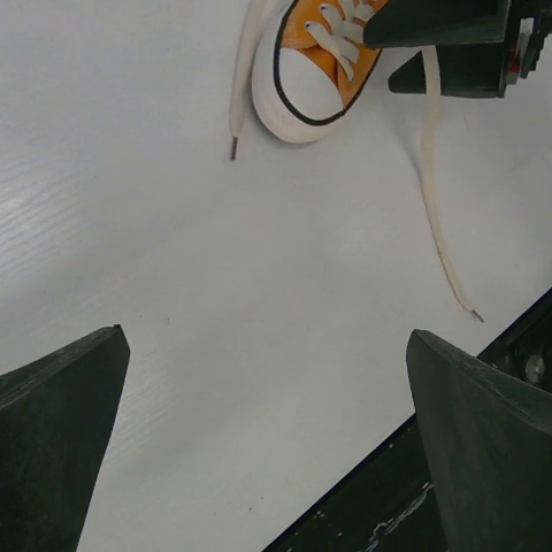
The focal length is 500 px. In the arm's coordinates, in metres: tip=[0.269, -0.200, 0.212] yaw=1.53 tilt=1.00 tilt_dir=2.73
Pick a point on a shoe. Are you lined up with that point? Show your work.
Shoe: pixel (321, 56)
Spot straight below the gripper: (130, 309)
Offset right in the picture ≈ 0.125 m
Offset up in the picture ≈ 0.179 m
Picture right, in the arm's axes = (cos(yaw), sin(yaw)) = (cos(1.53), sin(1.53)) = (0.041, 0.999)
Picture up, in the arm's axes = (-sin(yaw), cos(yaw)) = (-0.999, 0.041)
Move = offset right × picture right + offset up × picture up = 0.125 × (0.041, 0.999) + 0.179 × (-0.999, 0.041) = (-0.174, 0.132) m
Target = tip + move = (0.269, -0.200) + (-0.174, 0.132) = (0.095, -0.068) m
Length of the move = √((-0.174)² + 0.132²) = 0.218 m
Lined up (within 0.02 m)? 0.218 ≥ 0.02, so no
